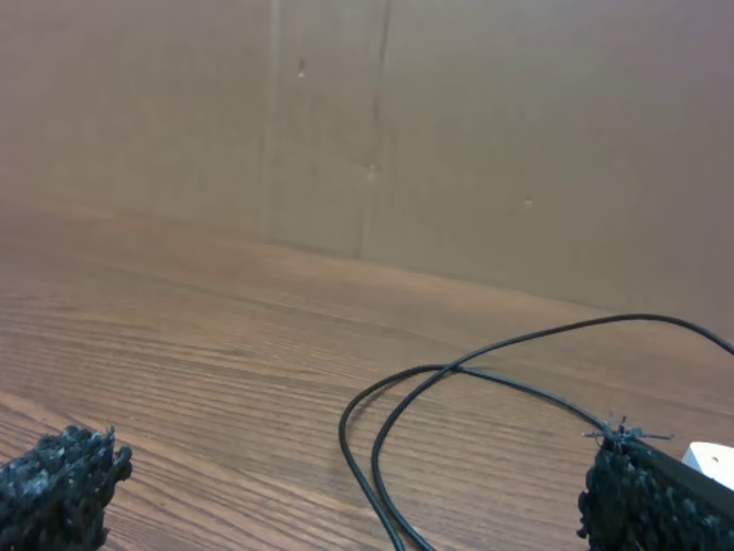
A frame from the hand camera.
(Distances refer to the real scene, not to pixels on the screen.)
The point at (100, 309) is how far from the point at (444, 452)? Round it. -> 36 cm
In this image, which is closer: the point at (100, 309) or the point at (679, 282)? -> the point at (100, 309)
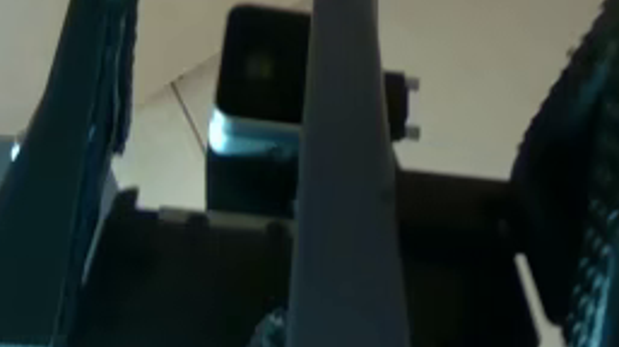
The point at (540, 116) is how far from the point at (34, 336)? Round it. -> 12 cm
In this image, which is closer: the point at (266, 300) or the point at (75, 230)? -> the point at (75, 230)
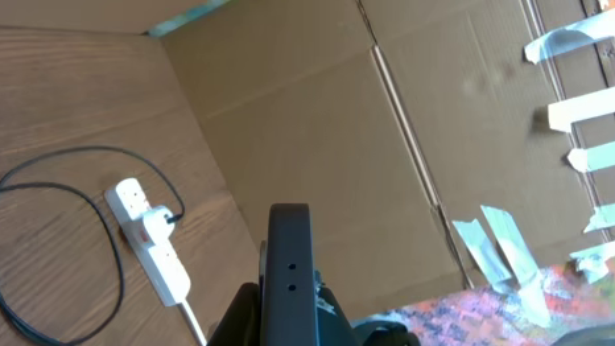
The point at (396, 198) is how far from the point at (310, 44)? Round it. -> 39 cm
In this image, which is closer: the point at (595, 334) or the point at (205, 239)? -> the point at (205, 239)
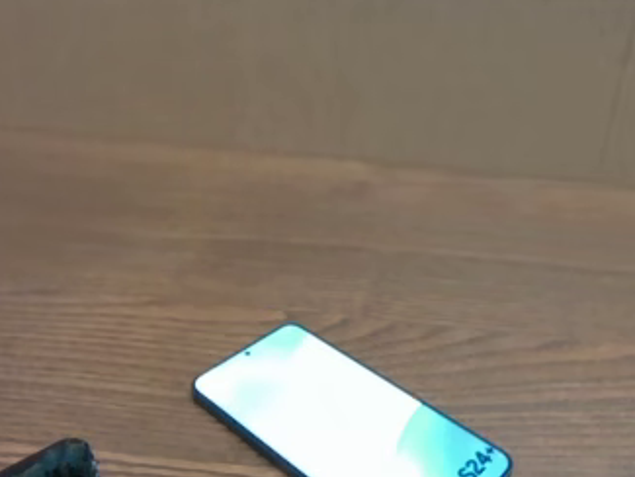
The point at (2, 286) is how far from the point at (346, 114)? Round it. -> 32 cm
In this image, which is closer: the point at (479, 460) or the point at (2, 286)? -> the point at (479, 460)
